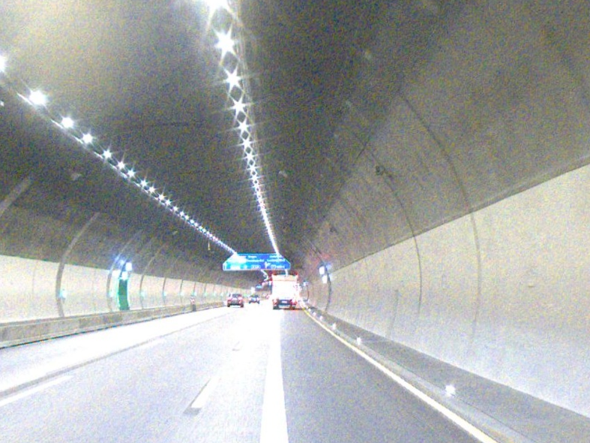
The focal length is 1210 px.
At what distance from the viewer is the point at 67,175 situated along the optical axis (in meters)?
54.4

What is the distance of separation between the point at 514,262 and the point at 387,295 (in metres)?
24.1

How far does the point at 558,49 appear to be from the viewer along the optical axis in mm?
14422

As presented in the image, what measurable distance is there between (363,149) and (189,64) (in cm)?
621

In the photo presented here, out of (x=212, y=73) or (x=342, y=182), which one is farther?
(x=342, y=182)

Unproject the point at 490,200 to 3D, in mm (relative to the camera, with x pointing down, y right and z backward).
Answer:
(-364, 3547, -22024)

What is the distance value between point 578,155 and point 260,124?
28.9 m

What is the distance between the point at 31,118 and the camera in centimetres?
4175

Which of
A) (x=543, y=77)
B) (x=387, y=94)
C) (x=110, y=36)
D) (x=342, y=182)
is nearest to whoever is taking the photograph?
(x=543, y=77)

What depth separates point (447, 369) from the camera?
23418 millimetres

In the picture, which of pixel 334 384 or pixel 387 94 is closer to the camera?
pixel 334 384

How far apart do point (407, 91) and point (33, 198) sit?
33365 mm

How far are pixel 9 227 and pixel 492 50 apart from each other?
39.8 m

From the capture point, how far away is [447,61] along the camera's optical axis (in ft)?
63.6

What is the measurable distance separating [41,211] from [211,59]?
82.0 ft

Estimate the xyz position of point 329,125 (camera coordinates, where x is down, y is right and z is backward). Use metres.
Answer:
(-2.61, 0.99, -34.85)

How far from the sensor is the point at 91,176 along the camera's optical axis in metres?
58.7

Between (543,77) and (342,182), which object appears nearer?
(543,77)

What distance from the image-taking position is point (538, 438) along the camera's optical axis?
12.4 meters

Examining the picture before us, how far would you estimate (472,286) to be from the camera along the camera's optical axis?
82.1 feet

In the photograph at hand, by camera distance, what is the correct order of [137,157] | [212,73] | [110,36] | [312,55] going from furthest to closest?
[137,157] → [212,73] → [110,36] → [312,55]

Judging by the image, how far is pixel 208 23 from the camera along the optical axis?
29.9 m

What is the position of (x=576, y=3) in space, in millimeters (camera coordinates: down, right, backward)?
(-2200, 2993, -12987)
